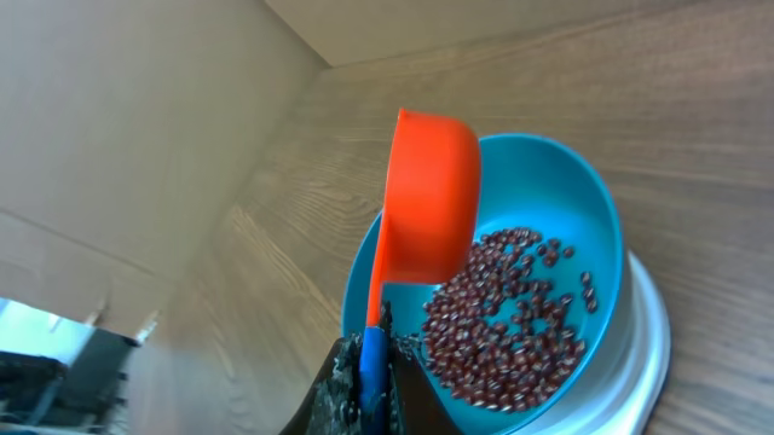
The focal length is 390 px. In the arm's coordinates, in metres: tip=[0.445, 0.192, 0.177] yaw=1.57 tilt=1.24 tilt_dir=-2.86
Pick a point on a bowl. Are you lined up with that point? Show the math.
Bowl: at (544, 191)
Going straight down, the gripper lands at: (525, 424)
Offset right in the picture: about 0.026 m
Offset up in the picture: about 0.131 m
Picture right, in the arm's axes = (cos(yaw), sin(yaw)) = (cos(1.57), sin(1.57)) = (0.001, 1.000)
Picture up, in the arm's axes = (-sin(yaw), cos(yaw)) = (-1.000, 0.001)
Move = offset right * picture right + offset up * picture up = 0.026 * (0.001, 1.000) + 0.131 * (-1.000, 0.001) = (-0.131, 0.026) m
New position = tip + move = (0.445, 0.192) + (-0.131, 0.026) = (0.314, 0.218) m
Length of the move = sqrt((-0.131)^2 + 0.026^2) = 0.134 m
Lined up (within 0.02 m)? 0.134 >= 0.02, so no
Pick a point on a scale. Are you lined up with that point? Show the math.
Scale: at (606, 405)
Going straight down, the gripper lands at: (525, 424)
Offset right in the picture: about 0.014 m
Offset up in the picture: about 0.018 m
Picture right, in the arm's axes = (cos(yaw), sin(yaw)) = (cos(1.57), sin(1.57)) = (0.001, 1.000)
Picture up, in the arm's axes = (-sin(yaw), cos(yaw)) = (-1.000, 0.001)
Move = offset right * picture right + offset up * picture up = 0.014 * (0.001, 1.000) + 0.018 * (-1.000, 0.001) = (-0.018, 0.014) m
New position = tip + move = (0.445, 0.192) + (-0.018, 0.014) = (0.427, 0.206) m
Length of the move = sqrt((-0.018)^2 + 0.014^2) = 0.023 m
Lined up (within 0.02 m)? 0.023 >= 0.02, so no
